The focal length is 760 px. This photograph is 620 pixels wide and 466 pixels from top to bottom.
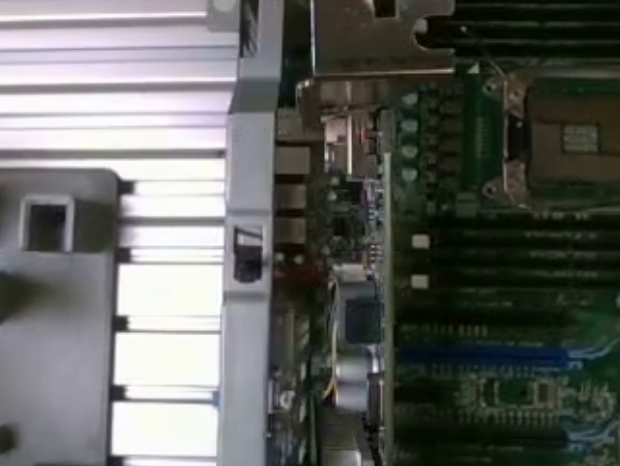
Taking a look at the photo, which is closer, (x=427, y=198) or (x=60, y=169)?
(x=427, y=198)

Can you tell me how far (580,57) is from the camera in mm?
412

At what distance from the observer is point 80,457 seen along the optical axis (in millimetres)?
432

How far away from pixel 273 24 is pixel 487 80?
0.17 meters

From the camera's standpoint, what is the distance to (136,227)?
445 millimetres

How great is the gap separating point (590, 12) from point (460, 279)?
162mm

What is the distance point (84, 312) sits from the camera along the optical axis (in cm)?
43.7

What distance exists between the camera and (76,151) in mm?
449

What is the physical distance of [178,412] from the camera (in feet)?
1.44

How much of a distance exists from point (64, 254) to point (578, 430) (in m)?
0.30

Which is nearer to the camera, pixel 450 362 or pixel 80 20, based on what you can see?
pixel 450 362

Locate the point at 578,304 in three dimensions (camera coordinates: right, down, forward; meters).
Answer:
(0.142, 0.037, 0.407)

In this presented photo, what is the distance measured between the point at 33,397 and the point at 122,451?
0.195 ft

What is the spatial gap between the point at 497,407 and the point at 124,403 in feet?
0.68

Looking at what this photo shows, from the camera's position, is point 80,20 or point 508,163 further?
point 80,20

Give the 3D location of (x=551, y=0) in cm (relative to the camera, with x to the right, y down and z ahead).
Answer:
(13.3, -12.8, 41.4)

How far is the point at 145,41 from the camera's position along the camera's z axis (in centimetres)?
45.0

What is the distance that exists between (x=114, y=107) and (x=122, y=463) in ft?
0.68

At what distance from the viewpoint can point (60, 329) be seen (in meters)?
0.44

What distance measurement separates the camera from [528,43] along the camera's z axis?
41.3 cm

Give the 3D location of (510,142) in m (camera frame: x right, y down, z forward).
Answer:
(0.108, -0.049, 0.411)
